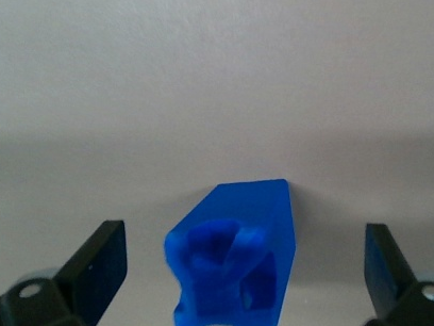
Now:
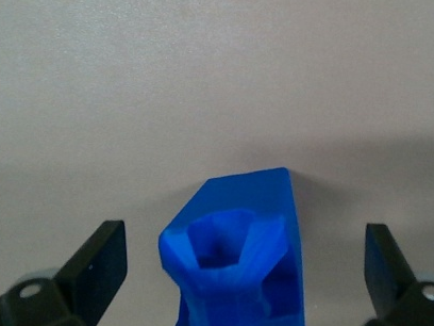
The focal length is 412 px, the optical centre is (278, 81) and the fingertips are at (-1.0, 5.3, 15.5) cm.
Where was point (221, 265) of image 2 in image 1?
[212, 266]
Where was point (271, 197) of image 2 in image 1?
[264, 208]
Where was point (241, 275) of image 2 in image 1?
[225, 275]
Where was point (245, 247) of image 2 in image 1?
[229, 253]
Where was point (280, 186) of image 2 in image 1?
[276, 198]
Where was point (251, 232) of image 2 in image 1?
[236, 240]
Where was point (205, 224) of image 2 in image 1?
[205, 229]
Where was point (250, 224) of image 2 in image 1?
[237, 233]
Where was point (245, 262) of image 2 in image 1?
[228, 265]
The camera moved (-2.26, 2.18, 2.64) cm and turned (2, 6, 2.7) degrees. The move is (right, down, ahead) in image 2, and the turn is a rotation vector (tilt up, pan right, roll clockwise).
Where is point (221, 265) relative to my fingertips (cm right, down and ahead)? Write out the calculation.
In image 1: (212, 266)
Lens distortion: small
Without the rotation = (212, 266) rotated by (-2, -6, -2.7) degrees = (175, 292)
Disparity in x = 175 - 221 = -46 px
Pixels from centre = 175 - 278 = -103 px
Depth = (focal length * move right - pixels from centre * move ahead) / disparity = (412 * (-2.26) - (-103) * 2.64) / (-46) = (-931.12 - (-271.92)) / (-46) = -659.2 / (-46) = 14.3 cm
Right of the camera = (x - centre x) * depth / focal length = (221 - 278) * 14.3 / 412 = -2.0 cm
Down from the camera = (y - centre y) * depth / focal length = (265 - 81) * 14.3 / 412 = 6.4 cm
From the fingertips = (right, down, depth) - fingertips = (-2.0, 6.4, 14.3) - (-1.0, 5.3, 15.5) = (-1.0, 1.1, -1.2) cm
Would the fingertips close on that exact spot? yes
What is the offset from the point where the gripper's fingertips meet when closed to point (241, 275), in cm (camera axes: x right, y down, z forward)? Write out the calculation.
In image 1: (225, 275)
Lens distortion: small
Without the rotation = (225, 275) rotated by (-2, -6, -2.7) degrees = (189, 300)
Disparity in x = 189 - 241 = -52 px
Pixels from centre = 189 - 278 = -89 px
Depth = (focal length * move right - pixels from centre * move ahead) / disparity = (412 * (-2.26) - (-89) * 2.64) / (-52) = (-931.12 - (-234.96)) / (-52) = -696.16 / (-52) = 13.4 cm
Right of the camera = (x - centre x) * depth / focal length = (241 - 278) * 13.4 / 412 = -1.2 cm
Down from the camera = (y - centre y) * depth / focal length = (275 - 81) * 13.4 / 412 = 6.3 cm
From the fingertips = (right, down, depth) - fingertips = (-1.2, 6.3, 13.4) - (-1.0, 5.3, 15.5) = (-0.2, 1.0, -2.1) cm
Would the fingertips close on that exact spot? yes
